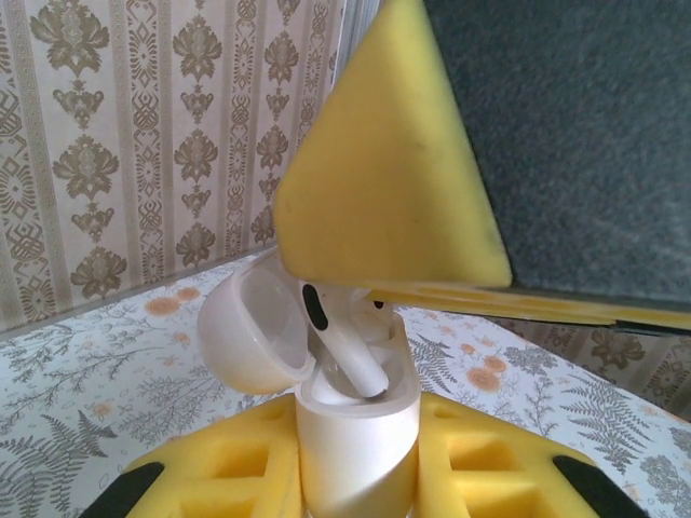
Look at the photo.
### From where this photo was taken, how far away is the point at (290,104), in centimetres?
About 67.2 centimetres from the camera.

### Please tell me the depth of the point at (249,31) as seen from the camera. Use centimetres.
56.0 centimetres, roughly.

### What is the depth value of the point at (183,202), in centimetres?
Approximately 58.8 centimetres.

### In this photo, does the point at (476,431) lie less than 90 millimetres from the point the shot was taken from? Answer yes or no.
Yes.

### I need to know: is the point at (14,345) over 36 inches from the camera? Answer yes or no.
No.

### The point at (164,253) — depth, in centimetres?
Depth: 59.7 centimetres.

